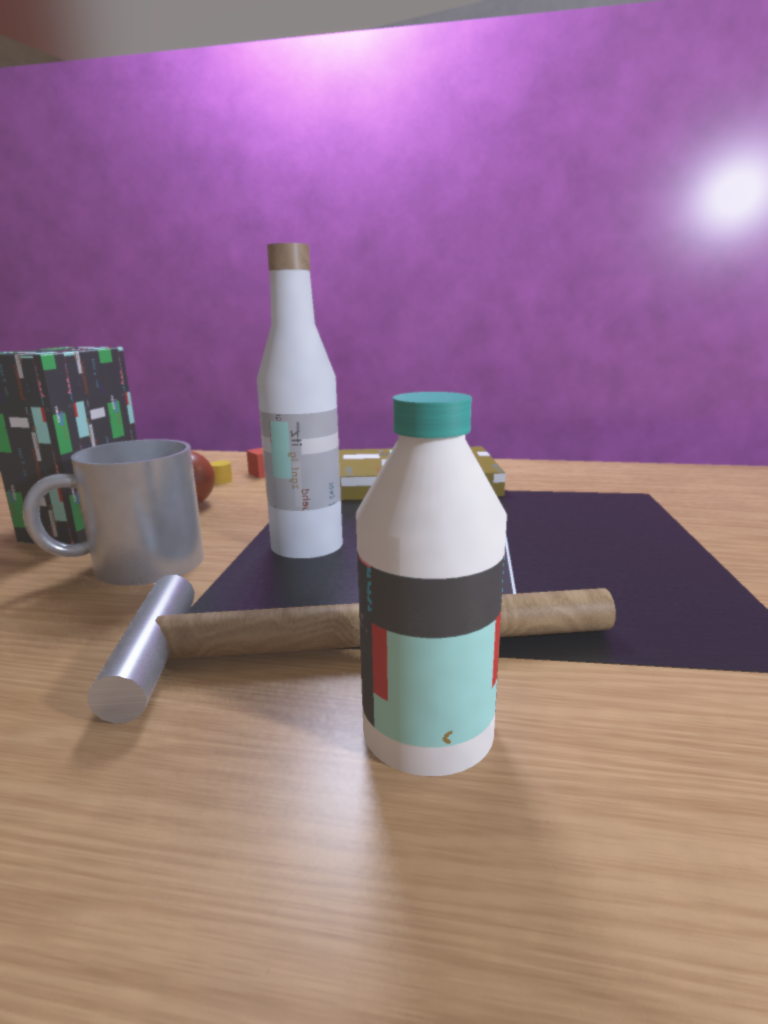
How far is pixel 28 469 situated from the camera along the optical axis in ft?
1.56

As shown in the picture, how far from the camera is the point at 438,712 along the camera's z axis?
232mm

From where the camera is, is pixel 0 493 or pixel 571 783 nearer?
pixel 571 783

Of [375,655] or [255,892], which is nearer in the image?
[255,892]

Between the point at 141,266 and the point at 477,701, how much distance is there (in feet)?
3.15

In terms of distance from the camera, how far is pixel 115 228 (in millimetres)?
933

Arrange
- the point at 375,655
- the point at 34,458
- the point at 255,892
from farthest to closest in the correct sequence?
1. the point at 34,458
2. the point at 375,655
3. the point at 255,892

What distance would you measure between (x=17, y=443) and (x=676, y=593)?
0.52 m

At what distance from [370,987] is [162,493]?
1.063ft

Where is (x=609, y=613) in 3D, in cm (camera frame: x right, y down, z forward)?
(13.1, 5.9, 33.5)

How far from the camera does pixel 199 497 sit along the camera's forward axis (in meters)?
0.58

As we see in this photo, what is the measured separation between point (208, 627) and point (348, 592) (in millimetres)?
112

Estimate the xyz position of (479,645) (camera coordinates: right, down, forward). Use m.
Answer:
(0.038, 0.053, 0.229)

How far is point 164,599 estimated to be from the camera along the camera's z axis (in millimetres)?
341

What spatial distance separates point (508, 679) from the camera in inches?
12.04

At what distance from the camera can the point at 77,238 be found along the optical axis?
0.95 m

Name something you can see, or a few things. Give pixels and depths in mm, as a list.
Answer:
- box (58,425): 459 mm
- bottle (298,416): 423 mm

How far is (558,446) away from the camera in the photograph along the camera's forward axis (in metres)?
0.92
